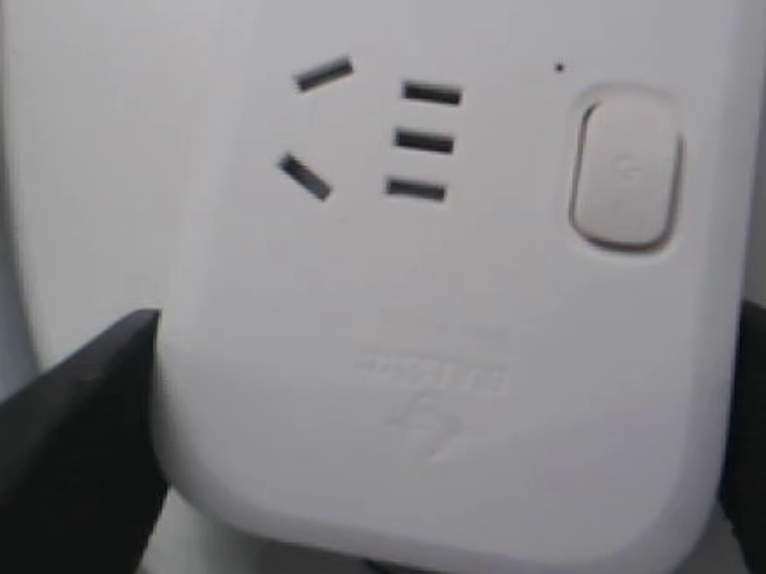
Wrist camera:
> How long is the switch at (629, 162) in actual size? [millimeters]
It measures roughly 19 millimeters.
> how wide the switch at (629, 162) is? [millimeters]
Somewhere near 12 millimeters.
> So how far away from us is the switch at (629, 162) in this picture? [millimeters]
Roughly 104 millimeters from the viewpoint.
